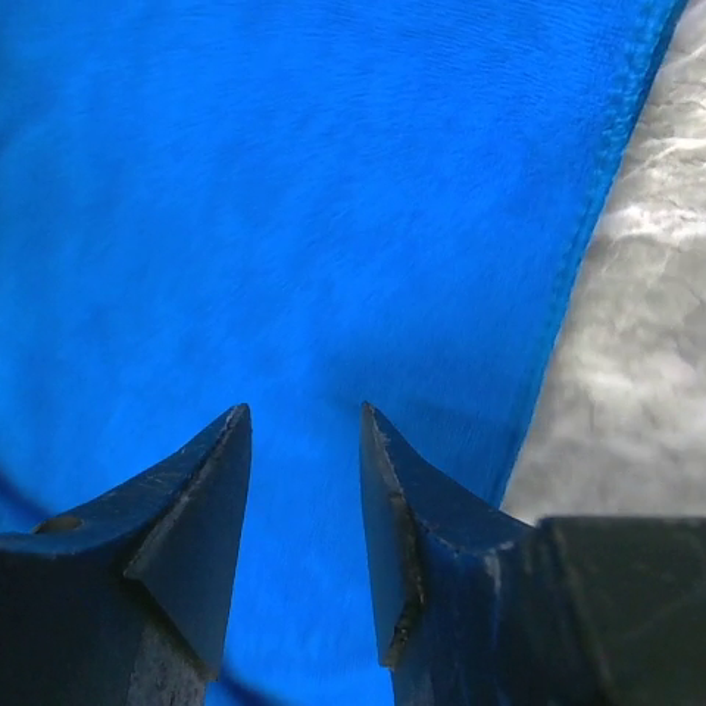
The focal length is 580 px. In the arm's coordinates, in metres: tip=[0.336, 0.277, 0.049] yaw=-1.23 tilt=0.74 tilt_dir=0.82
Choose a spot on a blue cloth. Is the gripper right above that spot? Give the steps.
Blue cloth: at (133, 216)
Spot straight below the gripper: (342, 392)
Error right in the picture ~ -0.073 m
Error up in the picture ~ 0.051 m
Picture right, in the arm's axes = (cos(yaw), sin(yaw)) = (cos(-1.23), sin(-1.23)) = (0.334, -0.942)
Picture up, in the arm's axes = (-sin(yaw), cos(yaw)) = (0.942, 0.334)
Move = error right * picture right + error up * picture up = -0.073 * (0.334, -0.942) + 0.051 * (0.942, 0.334) = (0.024, 0.086) m
Target = tip + move = (0.336, 0.277) + (0.024, 0.086) = (0.360, 0.363) m
Length of the move = sqrt(0.024**2 + 0.086**2) = 0.089 m
Lined up (within 0.02 m)? 0.089 >= 0.02, so no
